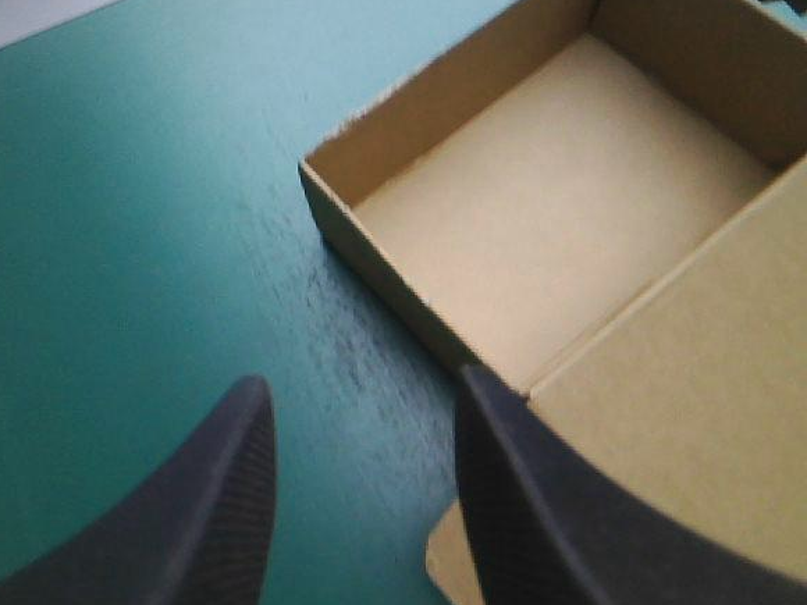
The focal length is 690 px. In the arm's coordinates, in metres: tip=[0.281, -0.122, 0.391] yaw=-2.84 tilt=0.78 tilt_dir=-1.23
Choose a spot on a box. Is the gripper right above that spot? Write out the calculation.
Box: at (573, 202)
Where the gripper would land: (385, 512)
Error right in the picture ≈ 0.143 m
Error up in the picture ≈ 0.202 m
Picture right, in the arm's axes = (cos(yaw), sin(yaw)) = (cos(-2.84), sin(-2.84)) = (-0.955, -0.297)
Picture up, in the arm's axes = (-sin(yaw), cos(yaw)) = (0.297, -0.955)
Move = error right × picture right + error up × picture up = 0.143 × (-0.955, -0.297) + 0.202 × (0.297, -0.955) = (-0.077, -0.235) m
Goal = tip + move = (0.281, -0.122) + (-0.077, -0.235) = (0.204, -0.357) m
Distance to move = √((-0.077)² + (-0.235)²) = 0.247 m
Lined up (within 0.02 m)? 0.247 ≥ 0.02, so no
